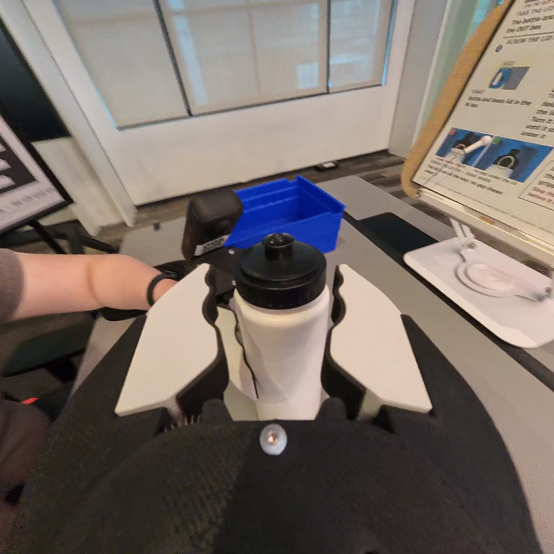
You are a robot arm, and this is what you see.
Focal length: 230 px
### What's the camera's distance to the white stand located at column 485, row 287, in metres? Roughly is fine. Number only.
0.37

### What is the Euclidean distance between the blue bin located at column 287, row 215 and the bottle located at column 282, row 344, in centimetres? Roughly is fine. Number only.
51

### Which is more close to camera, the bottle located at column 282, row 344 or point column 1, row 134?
bottle located at column 282, row 344

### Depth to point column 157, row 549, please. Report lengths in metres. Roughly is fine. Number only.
0.04

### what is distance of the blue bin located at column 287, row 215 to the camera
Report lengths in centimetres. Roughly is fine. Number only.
62

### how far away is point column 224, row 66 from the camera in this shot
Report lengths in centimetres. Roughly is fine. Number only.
224

